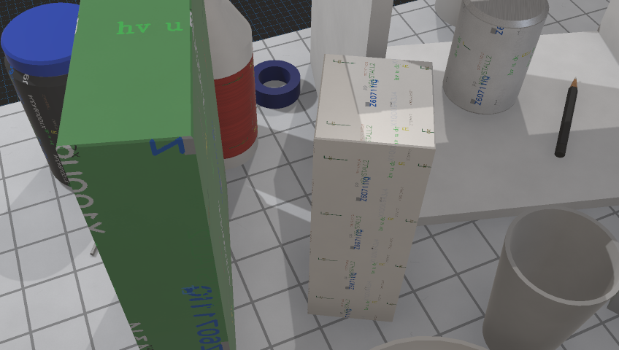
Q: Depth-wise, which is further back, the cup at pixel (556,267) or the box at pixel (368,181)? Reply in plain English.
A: The cup, I'd say.
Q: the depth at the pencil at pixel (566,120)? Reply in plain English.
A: Roughly 61.4 cm from the viewpoint.
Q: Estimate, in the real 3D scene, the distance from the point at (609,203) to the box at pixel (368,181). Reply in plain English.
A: Around 30.4 cm.
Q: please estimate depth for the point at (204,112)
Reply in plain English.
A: The point at (204,112) sits about 32.8 cm away.
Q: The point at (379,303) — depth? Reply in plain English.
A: About 48.0 cm.
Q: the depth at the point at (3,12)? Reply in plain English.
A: Looks like 216.6 cm.
